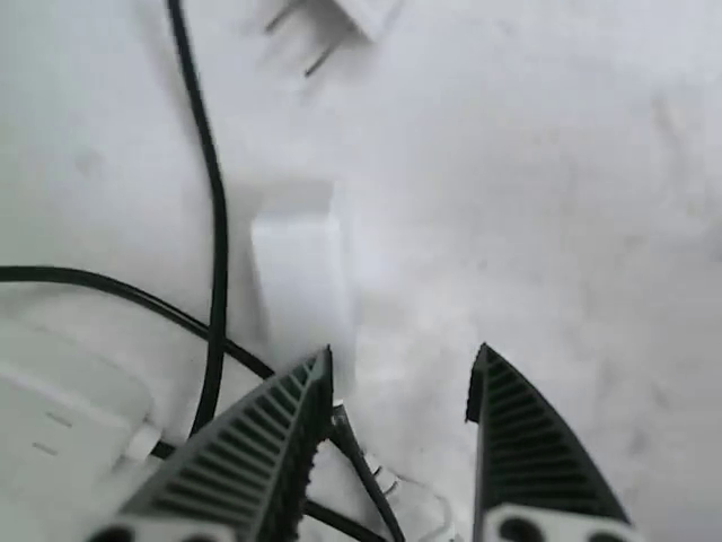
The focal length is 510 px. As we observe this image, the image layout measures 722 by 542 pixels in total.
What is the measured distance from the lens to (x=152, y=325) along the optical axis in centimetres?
15.4

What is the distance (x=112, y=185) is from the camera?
0.14 m

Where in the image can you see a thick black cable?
(220, 228)

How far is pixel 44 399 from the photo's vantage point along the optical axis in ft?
0.50

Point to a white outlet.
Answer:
(56, 419)

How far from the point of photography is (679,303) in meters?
0.15

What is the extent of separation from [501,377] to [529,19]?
0.09 metres

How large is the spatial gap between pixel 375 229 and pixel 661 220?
0.255 ft

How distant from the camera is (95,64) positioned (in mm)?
129

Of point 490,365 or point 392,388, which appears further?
point 392,388

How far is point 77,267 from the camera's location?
0.15 metres

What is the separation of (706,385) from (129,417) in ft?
0.58

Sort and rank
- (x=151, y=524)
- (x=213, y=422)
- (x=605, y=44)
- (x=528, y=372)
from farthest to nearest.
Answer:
(x=528, y=372) → (x=605, y=44) → (x=213, y=422) → (x=151, y=524)

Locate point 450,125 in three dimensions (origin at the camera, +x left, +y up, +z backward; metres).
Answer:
(-0.023, 0.038, -0.132)

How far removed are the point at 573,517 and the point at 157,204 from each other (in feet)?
0.40

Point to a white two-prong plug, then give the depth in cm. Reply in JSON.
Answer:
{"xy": [351, 17], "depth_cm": 12.3}

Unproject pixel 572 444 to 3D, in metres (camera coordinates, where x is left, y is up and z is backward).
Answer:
(-0.037, -0.031, -0.091)

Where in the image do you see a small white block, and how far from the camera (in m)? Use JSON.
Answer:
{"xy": [296, 283], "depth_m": 0.136}

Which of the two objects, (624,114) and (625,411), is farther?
(625,411)

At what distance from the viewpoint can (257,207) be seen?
14.0cm

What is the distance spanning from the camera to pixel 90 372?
0.15 metres
